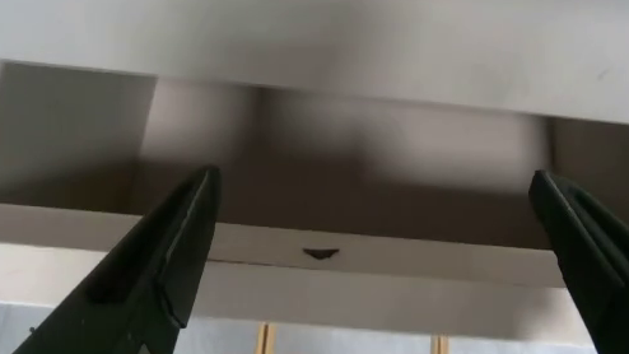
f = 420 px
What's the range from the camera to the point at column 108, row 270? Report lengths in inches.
Depth: 4 inches.
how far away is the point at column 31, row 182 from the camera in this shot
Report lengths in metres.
It's 0.24 metres away.
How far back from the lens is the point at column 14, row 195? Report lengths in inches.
9 inches.
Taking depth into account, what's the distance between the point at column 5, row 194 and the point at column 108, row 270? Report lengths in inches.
About 7 inches.
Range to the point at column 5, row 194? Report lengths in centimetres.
Close to 22 centimetres.
